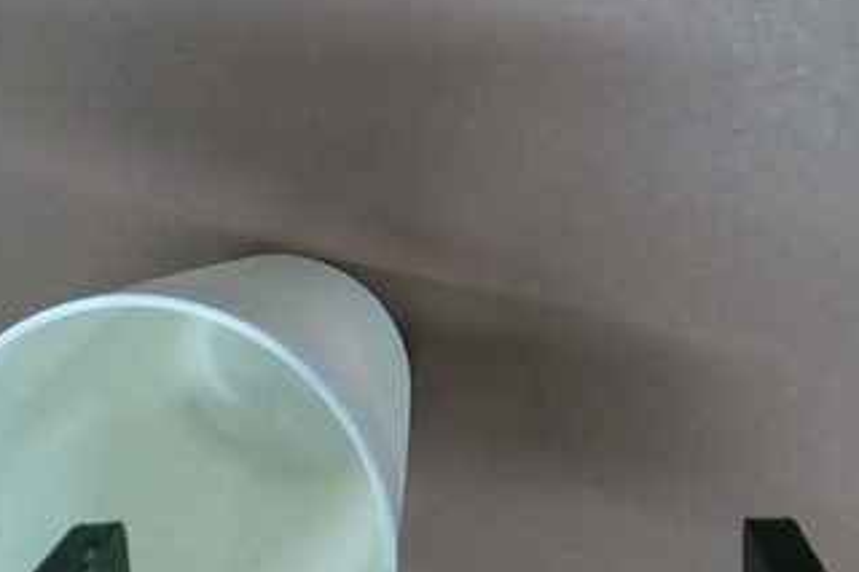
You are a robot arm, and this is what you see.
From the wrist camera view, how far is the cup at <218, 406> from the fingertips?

about 9cm

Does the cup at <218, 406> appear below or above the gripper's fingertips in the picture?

above

